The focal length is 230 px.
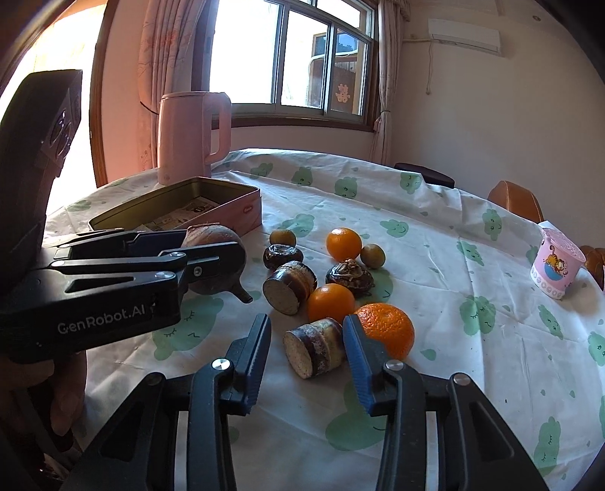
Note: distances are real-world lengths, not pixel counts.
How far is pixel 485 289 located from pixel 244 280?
0.27 meters

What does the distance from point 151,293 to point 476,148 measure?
8.466ft

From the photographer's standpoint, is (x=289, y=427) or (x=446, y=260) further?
(x=446, y=260)

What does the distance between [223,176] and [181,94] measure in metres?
0.22

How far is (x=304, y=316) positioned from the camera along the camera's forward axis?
0.18 meters

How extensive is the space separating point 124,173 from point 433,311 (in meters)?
1.27

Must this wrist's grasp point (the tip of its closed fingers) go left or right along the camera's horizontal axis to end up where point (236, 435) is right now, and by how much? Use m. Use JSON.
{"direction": "left", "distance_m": 0.038}

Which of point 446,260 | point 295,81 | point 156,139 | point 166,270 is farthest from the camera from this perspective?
point 295,81

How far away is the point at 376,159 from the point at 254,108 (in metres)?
1.41

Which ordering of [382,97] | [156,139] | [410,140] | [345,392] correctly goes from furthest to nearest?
[410,140] → [382,97] → [156,139] → [345,392]

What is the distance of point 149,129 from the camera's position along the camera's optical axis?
2.449 ft

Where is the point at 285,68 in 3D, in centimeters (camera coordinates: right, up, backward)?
(-14.0, 134.6, -121.5)

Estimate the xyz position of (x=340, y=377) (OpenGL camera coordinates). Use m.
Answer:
(0.023, -0.075, -0.134)

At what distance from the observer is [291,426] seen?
105 millimetres

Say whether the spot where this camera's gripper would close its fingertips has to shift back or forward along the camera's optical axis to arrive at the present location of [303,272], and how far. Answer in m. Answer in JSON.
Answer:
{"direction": "forward", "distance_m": 0.048}

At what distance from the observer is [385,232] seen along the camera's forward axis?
313 millimetres

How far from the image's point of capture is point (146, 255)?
0.434 feet

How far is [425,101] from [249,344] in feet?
8.83

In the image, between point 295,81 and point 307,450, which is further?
point 295,81

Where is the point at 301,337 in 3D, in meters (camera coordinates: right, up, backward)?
(-0.002, -0.041, -0.120)

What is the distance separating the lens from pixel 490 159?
5.122 ft

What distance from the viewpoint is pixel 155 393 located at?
5.7 cm

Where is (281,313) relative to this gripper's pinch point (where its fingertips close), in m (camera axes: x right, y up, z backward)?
(-0.020, -0.005, -0.050)

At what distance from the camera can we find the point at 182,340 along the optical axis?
0.14m

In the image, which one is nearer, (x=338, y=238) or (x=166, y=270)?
(x=166, y=270)

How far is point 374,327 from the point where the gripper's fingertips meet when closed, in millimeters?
41

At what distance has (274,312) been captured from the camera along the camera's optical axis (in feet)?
0.59
